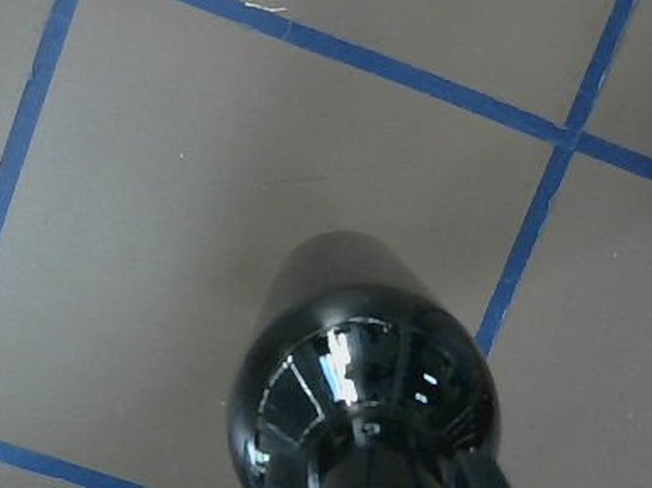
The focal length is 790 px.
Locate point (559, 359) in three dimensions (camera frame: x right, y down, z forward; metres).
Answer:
(0.116, 0.058, 0.395)

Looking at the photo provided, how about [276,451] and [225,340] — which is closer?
[276,451]

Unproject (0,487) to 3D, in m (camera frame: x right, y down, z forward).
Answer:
(-0.161, 0.120, 0.394)

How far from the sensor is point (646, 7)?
0.366 metres

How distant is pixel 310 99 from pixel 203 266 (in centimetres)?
9.5

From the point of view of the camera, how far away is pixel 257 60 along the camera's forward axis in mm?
362

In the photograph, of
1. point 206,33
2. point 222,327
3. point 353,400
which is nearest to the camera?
point 353,400

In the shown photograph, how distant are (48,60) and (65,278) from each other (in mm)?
102

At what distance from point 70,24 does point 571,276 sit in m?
0.266

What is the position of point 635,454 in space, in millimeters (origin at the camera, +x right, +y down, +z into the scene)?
(158, 108, 406)

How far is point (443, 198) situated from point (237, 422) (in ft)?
0.664

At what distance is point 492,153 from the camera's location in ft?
1.231

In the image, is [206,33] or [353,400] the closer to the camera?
[353,400]

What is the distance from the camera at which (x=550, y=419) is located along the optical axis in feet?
1.315

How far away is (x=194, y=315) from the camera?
0.383m

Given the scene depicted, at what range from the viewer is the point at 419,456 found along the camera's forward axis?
17.0cm

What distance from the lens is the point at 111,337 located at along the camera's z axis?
38.3 centimetres

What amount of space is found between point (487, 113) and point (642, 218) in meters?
0.093

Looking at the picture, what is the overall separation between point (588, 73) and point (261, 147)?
0.159m

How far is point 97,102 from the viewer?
0.362 meters

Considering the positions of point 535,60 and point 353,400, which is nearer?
point 353,400

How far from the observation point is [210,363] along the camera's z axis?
38.7 centimetres

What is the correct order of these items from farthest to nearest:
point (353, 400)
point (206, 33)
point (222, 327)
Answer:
1. point (222, 327)
2. point (206, 33)
3. point (353, 400)
